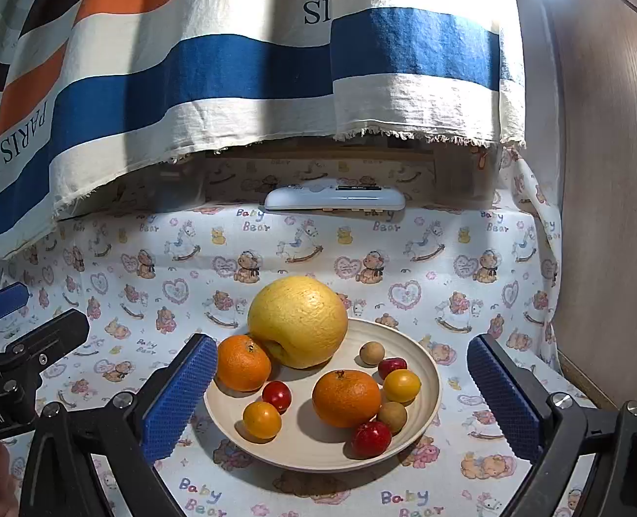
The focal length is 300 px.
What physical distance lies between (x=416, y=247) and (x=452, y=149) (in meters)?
0.12

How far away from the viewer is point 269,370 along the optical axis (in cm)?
24.2

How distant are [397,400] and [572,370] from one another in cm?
22.7

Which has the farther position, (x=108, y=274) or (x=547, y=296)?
(x=108, y=274)

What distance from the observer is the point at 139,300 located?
0.33m

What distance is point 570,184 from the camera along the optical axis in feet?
0.82

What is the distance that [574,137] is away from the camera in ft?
0.76

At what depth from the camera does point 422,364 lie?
249 mm

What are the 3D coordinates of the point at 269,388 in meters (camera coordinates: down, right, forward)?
(0.103, -0.040, 0.221)

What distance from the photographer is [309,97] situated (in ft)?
1.01

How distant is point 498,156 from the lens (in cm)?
28.2

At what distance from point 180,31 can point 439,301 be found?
1.254 feet

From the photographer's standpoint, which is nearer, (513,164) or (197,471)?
(197,471)

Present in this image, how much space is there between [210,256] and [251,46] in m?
0.22

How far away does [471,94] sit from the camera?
0.666 ft

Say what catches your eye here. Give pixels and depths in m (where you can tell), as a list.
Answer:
- white remote (334, 199): 0.286 m
- cream plate (421, 373): 0.243 m
- wooden panel (632, 211)
- big yellow pomelo (298, 319): 0.236 m

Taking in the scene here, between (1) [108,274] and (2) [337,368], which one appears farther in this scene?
(1) [108,274]

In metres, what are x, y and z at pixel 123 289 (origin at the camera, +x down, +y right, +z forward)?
(0.041, -0.254, 0.330)
